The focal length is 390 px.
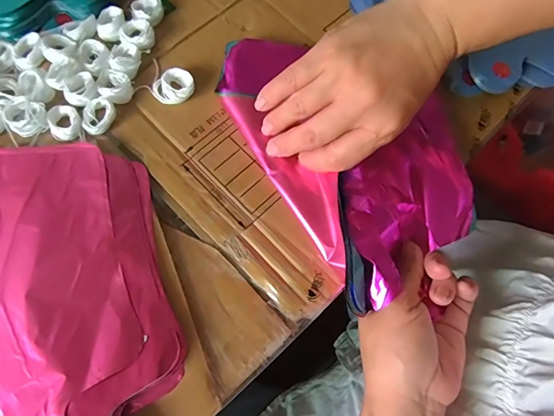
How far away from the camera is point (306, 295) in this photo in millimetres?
286

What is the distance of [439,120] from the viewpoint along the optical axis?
0.321 m

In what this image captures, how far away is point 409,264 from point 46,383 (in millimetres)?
251

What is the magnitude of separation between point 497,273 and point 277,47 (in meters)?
0.274

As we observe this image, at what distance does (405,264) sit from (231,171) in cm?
15.0

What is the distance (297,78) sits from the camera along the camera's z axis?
0.831 ft

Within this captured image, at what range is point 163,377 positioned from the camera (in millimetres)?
257

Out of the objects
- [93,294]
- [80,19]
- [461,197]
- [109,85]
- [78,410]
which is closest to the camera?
[78,410]

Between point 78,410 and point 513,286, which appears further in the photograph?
point 513,286

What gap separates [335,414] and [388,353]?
19.3cm

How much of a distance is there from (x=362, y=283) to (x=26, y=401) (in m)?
0.220

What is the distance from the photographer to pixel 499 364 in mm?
279

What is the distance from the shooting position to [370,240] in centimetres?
27.7

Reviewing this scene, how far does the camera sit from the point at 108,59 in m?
0.332

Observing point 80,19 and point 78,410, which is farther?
point 80,19

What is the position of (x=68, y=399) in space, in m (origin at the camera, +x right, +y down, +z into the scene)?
(-0.125, 0.115, 0.237)

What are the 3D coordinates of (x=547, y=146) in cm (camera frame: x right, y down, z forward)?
(45.9, -10.4, 66.9)

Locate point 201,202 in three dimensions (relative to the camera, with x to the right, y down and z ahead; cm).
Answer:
(-5.8, -0.4, 30.4)

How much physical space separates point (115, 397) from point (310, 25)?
336 millimetres

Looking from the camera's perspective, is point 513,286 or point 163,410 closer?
point 163,410

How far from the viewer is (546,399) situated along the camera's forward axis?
0.236 metres

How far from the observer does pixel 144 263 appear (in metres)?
0.281

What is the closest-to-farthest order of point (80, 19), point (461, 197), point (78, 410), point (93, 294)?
point (78, 410) → point (93, 294) → point (461, 197) → point (80, 19)
